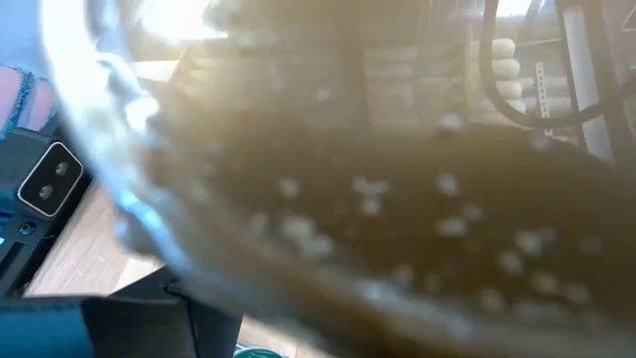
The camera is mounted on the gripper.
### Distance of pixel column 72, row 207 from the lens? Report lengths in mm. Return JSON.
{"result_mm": 241}

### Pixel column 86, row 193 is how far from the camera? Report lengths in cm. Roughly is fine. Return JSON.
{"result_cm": 25}

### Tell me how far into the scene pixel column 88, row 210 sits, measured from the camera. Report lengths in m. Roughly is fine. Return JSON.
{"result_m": 0.25}

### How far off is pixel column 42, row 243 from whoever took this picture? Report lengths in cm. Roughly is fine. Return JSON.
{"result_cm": 23}

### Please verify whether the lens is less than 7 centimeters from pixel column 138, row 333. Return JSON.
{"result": true}

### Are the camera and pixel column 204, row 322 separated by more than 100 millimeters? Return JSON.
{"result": false}

